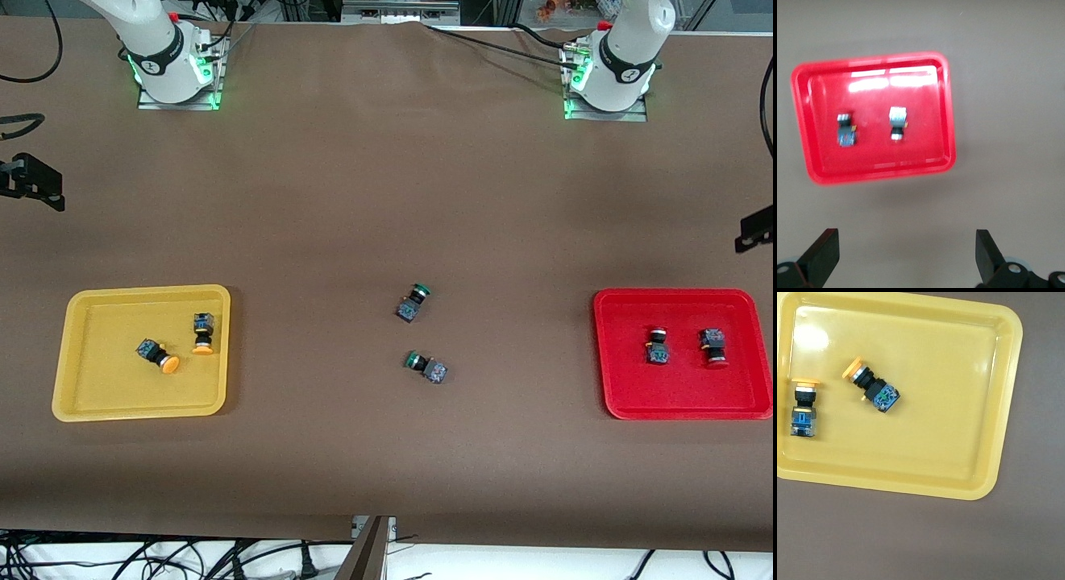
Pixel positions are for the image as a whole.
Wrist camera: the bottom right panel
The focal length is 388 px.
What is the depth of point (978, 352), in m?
0.540
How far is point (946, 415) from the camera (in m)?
0.558
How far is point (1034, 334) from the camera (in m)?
0.535
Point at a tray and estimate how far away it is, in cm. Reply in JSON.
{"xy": [946, 394], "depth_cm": 55.2}
